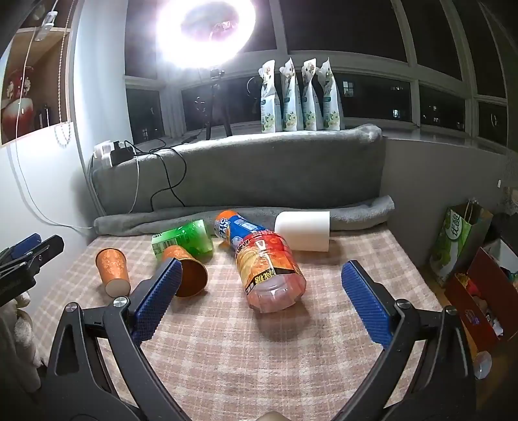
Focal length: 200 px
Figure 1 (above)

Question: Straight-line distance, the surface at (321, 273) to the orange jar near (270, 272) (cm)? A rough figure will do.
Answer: From the surface at (321, 273) to the orange jar near (270, 272) it is 13 cm.

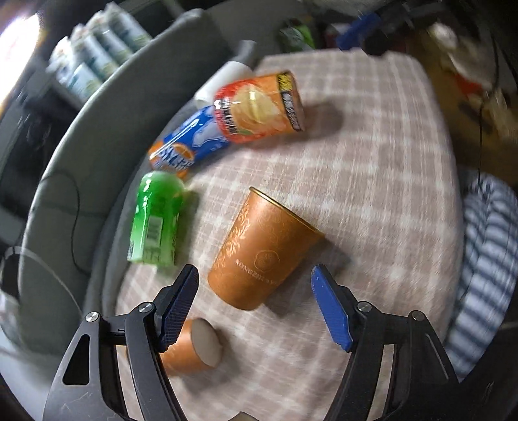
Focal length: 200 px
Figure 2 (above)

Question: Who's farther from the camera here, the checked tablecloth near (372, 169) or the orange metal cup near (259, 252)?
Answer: Seen from the camera, of the checked tablecloth near (372, 169) and the orange metal cup near (259, 252) the further one is the checked tablecloth.

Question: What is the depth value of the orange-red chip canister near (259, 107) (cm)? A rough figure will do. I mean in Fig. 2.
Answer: The distance from the camera to the orange-red chip canister near (259, 107) is 24 cm.

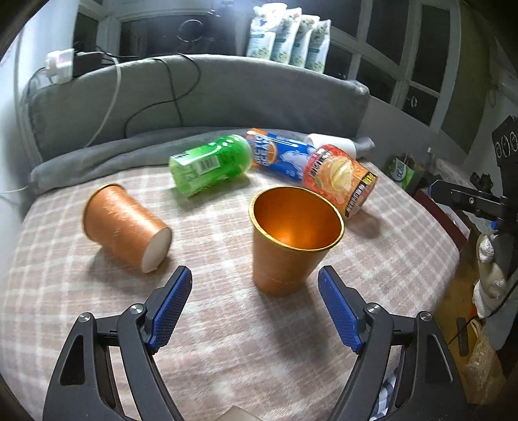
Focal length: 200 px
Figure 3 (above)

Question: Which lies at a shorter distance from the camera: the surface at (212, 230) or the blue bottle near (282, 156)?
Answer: Of the surface at (212, 230) and the blue bottle near (282, 156), nearest the camera position is the surface at (212, 230).

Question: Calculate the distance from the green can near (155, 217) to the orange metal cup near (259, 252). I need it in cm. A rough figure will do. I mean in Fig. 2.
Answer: From the green can near (155, 217) to the orange metal cup near (259, 252) it is 18 cm.

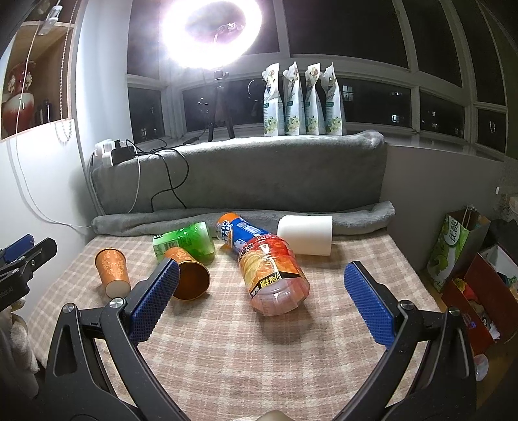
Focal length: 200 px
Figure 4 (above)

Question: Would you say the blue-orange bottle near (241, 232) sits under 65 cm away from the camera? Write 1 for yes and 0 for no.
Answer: 1

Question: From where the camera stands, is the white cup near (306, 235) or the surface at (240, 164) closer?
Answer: Of the two, the white cup near (306, 235) and the surface at (240, 164), the one nearest the camera is the white cup near (306, 235).

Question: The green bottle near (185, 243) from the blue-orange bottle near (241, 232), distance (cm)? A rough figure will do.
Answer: From the green bottle near (185, 243) to the blue-orange bottle near (241, 232) it is 11 cm.

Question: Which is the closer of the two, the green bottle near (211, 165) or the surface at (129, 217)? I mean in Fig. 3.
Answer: Between the green bottle near (211, 165) and the surface at (129, 217), the one more in the foreground is the surface at (129, 217).

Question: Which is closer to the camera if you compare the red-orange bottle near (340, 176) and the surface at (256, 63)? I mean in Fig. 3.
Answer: Checking the red-orange bottle near (340, 176) against the surface at (256, 63), the one with less depth is the red-orange bottle near (340, 176).

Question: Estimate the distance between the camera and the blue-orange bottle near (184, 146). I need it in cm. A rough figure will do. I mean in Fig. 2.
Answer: Along the camera's viewing axis, the blue-orange bottle near (184, 146) is 30 cm out.

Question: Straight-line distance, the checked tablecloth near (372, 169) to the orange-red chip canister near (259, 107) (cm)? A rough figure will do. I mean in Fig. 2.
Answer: The vector from the checked tablecloth near (372, 169) to the orange-red chip canister near (259, 107) has a length of 16 cm.

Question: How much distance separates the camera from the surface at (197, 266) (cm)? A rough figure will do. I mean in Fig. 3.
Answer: Measured from the camera, the surface at (197, 266) is 20 cm away.

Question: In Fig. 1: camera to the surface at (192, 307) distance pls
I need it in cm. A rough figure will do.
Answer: From the look of it, the surface at (192, 307) is 27 cm from the camera.

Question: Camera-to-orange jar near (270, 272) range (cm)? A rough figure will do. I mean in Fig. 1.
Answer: Along the camera's viewing axis, the orange jar near (270, 272) is 23 cm out.

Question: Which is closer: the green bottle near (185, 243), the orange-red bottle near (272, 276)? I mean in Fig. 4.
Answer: Checking the green bottle near (185, 243) against the orange-red bottle near (272, 276), the one with less depth is the orange-red bottle.

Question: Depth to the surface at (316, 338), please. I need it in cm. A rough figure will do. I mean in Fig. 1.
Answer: Relative to the camera, the surface at (316, 338) sits at a depth of 21 cm.

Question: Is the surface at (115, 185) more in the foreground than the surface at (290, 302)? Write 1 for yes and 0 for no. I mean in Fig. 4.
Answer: 0

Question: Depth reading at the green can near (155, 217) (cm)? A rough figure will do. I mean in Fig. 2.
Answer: Relative to the camera, the green can near (155, 217) sits at a depth of 25 cm.

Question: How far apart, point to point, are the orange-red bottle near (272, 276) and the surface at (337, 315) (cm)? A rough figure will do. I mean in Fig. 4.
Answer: Measured in 3D, the distance from the orange-red bottle near (272, 276) to the surface at (337, 315) is 12 cm.

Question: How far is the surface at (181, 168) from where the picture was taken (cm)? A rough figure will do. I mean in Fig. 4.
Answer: In camera coordinates, the surface at (181, 168) has a depth of 45 cm.

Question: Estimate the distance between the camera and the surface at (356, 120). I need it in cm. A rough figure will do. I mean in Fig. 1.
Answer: Measured from the camera, the surface at (356, 120) is 107 cm away.

